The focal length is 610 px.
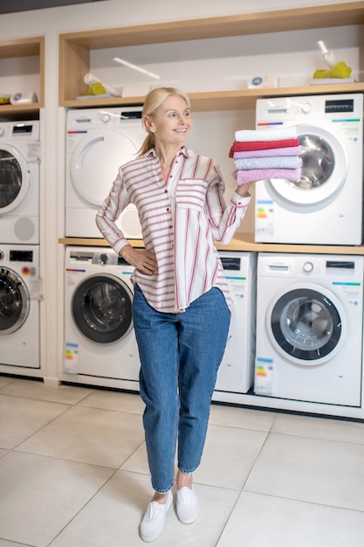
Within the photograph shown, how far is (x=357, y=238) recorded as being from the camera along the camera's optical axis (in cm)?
315

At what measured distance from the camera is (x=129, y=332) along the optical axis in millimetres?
3535

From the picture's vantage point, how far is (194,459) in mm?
2131

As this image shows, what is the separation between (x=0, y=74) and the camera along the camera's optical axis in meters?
4.34

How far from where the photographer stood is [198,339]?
2.00 metres

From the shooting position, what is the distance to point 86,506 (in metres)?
2.24

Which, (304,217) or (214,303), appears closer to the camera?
(214,303)

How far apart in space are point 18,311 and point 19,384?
0.45 metres

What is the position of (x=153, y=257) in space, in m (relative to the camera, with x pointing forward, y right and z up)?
(2.06, -0.10, 0.05)

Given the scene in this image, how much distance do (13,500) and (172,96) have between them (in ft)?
5.18

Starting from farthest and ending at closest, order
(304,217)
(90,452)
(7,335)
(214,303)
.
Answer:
(7,335), (304,217), (90,452), (214,303)

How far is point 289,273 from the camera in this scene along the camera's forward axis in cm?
324

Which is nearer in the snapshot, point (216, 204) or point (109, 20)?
point (216, 204)

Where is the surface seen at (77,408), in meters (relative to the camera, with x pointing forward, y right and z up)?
(3.34, -0.57, -0.74)

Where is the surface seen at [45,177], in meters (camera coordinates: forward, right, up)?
(3.68, -0.82, 0.58)

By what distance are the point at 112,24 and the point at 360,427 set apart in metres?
2.62

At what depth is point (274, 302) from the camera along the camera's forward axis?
10.7 ft

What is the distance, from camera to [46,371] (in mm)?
3779

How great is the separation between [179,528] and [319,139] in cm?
204

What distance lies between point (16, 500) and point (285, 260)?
177 centimetres

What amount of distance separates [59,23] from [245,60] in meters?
1.13

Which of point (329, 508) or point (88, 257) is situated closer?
point (329, 508)

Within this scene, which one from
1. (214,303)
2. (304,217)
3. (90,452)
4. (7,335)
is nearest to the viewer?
(214,303)
